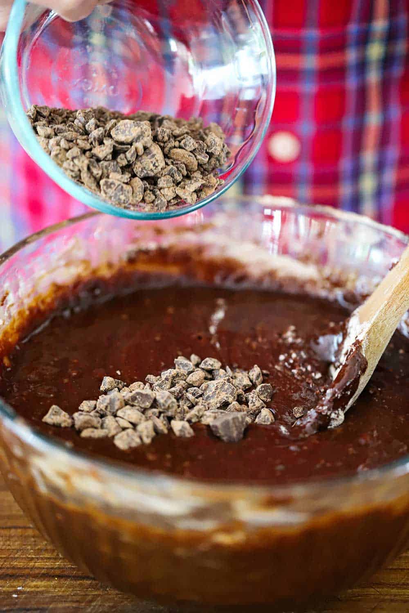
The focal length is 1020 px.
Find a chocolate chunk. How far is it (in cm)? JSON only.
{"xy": [132, 132], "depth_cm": 44.6}
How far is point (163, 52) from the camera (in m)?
0.499
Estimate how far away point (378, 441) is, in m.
0.436
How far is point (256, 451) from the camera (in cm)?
41.7
